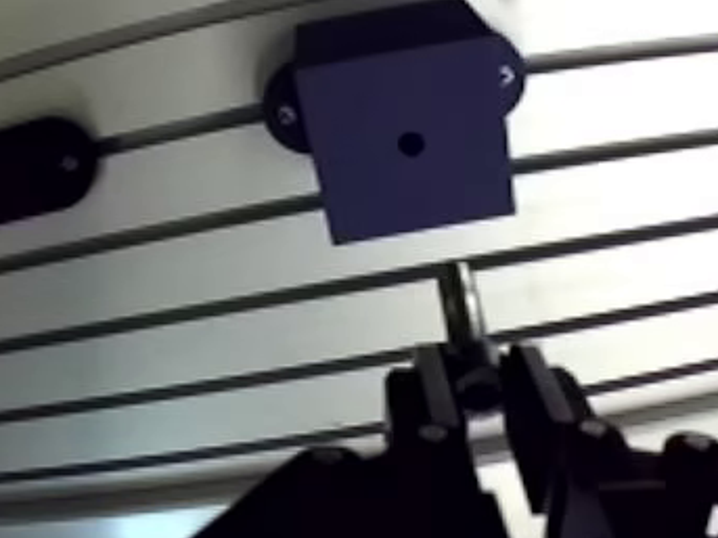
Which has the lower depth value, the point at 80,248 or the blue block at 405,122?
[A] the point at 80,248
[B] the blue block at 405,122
[B]
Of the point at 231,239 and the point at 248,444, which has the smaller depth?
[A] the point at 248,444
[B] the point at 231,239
[B]
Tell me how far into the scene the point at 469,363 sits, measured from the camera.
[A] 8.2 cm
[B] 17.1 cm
[B]
